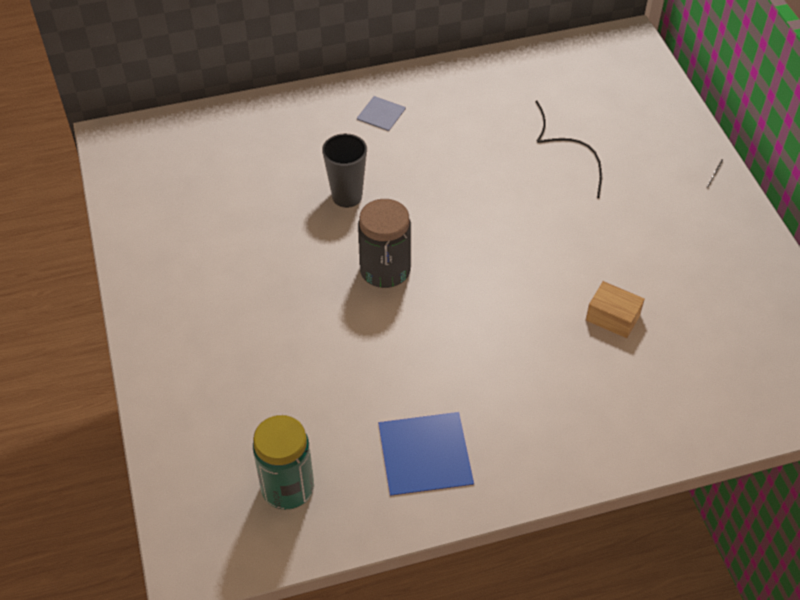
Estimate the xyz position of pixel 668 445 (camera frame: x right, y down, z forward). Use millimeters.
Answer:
(348, 189, 1467)

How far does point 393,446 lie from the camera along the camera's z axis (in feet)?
4.800

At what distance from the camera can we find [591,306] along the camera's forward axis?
61.50 inches

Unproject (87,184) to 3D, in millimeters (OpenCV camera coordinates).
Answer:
(-485, -179, 1755)

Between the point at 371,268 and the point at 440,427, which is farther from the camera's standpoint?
the point at 371,268

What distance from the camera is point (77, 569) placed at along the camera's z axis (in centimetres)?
229.2

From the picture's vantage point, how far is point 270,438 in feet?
4.359

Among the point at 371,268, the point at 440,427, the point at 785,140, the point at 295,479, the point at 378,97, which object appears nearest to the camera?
the point at 295,479

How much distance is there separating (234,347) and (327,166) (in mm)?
304

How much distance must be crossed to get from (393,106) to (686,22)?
535 mm

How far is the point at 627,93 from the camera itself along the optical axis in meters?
1.881

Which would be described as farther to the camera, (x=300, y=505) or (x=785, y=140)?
(x=785, y=140)

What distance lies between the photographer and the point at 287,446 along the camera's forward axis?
4.337 feet

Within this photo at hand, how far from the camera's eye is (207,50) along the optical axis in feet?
6.004

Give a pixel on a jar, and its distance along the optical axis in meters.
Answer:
(283, 462), 1.318 meters

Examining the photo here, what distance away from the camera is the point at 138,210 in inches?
67.76

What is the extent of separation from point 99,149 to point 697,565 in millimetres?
1423

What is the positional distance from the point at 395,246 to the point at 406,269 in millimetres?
68
